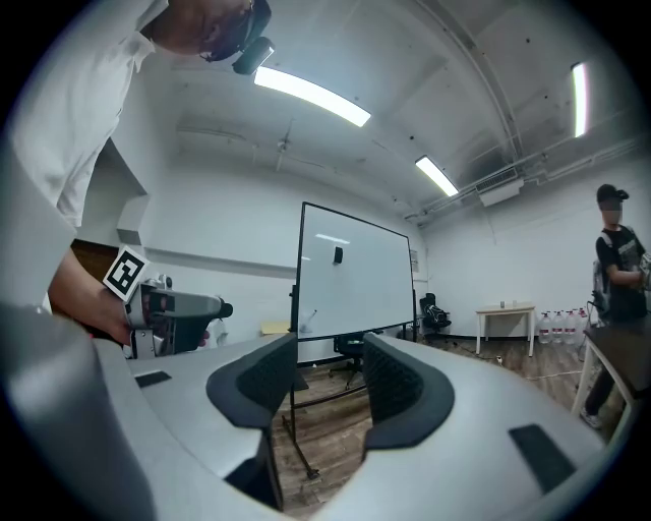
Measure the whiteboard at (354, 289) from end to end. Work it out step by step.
Actual size ≈ 91.7 cm
Edge pixels: (354, 217), (354, 333)
Apparent size = 333 - 217 = 116 px
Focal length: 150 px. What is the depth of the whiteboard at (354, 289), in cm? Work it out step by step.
Distance = focal length · actual size / apparent size = 150 · 91.7 / 116 = 118.6 cm
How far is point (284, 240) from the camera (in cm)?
227.0
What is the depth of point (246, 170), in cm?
216.7
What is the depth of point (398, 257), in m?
1.457
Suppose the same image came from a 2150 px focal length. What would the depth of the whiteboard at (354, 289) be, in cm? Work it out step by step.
Distance = focal length · actual size / apparent size = 2150 · 91.7 / 116 = 1699.6 cm
